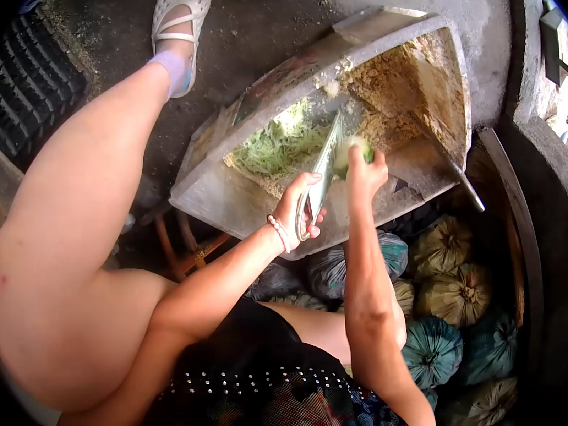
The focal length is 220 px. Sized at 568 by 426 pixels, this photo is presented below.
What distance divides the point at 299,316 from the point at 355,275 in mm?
151

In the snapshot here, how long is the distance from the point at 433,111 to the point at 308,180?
325 millimetres

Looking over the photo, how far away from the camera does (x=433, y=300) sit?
66.0cm

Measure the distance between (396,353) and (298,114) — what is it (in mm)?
420

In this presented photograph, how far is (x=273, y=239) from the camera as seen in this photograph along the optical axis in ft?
0.96

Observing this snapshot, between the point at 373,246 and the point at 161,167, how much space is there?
516 millimetres

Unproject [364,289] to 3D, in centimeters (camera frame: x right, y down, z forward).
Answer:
(12.6, 12.0, 31.0)

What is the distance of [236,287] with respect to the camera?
260mm

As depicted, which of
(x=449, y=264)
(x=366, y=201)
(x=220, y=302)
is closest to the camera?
(x=220, y=302)

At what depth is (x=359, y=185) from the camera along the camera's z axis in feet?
1.08

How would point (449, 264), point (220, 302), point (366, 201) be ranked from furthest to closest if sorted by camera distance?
point (449, 264)
point (366, 201)
point (220, 302)

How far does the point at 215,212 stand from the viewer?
0.39 m

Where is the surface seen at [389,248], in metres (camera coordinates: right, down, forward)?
(0.394, 0.136, 0.738)

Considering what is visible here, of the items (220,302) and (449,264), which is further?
(449,264)

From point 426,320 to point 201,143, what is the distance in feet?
3.04

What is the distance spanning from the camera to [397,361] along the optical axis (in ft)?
0.65

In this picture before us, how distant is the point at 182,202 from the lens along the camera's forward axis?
1.099ft

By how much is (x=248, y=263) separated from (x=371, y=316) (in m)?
0.20

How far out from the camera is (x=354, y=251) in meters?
0.34

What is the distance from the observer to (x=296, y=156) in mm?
495

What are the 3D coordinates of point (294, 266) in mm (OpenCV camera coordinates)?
(49, 254, 1010)
